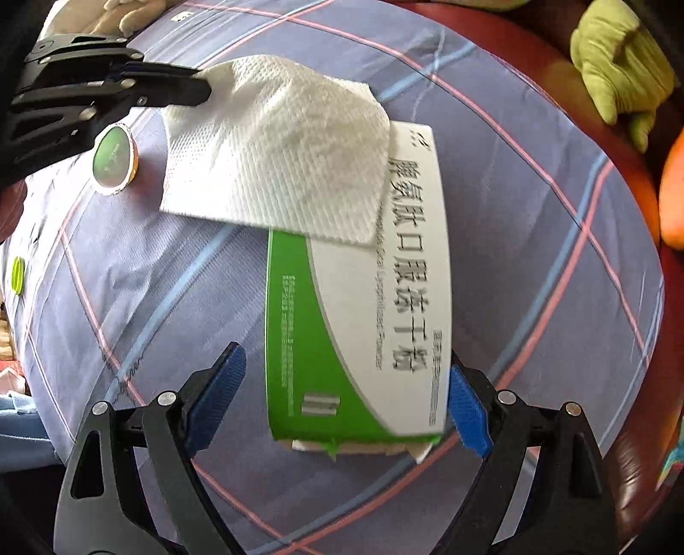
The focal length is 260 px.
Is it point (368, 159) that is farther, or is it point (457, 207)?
point (457, 207)

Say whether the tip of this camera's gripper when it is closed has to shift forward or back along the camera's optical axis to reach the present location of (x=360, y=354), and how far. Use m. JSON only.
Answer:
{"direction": "back", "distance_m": 0.040}

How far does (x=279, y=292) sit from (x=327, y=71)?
0.163 m

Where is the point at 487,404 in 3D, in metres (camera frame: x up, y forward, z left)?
(-0.040, 0.066, -0.047)

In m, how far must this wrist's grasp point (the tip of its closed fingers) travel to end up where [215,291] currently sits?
0.072

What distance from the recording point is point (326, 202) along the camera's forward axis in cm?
9.8

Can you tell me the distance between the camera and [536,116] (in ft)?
0.454

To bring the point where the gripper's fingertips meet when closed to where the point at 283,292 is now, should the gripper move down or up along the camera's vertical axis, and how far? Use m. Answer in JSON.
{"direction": "up", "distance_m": 0.031}

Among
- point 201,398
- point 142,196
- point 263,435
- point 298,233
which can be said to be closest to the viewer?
point 201,398

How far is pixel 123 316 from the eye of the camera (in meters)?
0.129

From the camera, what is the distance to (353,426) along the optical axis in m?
0.086

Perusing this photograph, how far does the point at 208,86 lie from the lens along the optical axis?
0.097m

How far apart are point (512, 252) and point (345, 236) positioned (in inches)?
4.05

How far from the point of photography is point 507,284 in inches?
4.93

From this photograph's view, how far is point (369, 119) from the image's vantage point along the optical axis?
0.102 metres

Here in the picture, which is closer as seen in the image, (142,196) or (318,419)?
(318,419)

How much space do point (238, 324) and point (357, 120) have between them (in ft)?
0.373

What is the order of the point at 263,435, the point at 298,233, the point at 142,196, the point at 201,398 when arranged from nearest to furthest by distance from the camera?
the point at 201,398 < the point at 298,233 < the point at 263,435 < the point at 142,196

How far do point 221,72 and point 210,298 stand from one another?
123 millimetres

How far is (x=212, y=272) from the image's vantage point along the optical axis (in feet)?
0.429

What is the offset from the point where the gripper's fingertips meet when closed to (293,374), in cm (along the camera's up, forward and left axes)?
(0.1, -4.1, 1.7)

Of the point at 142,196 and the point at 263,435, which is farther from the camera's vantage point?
the point at 142,196

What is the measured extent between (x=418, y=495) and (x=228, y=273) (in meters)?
0.170

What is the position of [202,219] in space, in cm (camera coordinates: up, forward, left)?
(3.3, 13.5, 7.7)

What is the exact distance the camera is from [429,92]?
0.143 m

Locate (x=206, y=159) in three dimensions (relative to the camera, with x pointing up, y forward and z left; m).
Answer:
(0.055, 0.104, 0.062)

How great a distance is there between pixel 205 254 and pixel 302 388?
0.091 metres
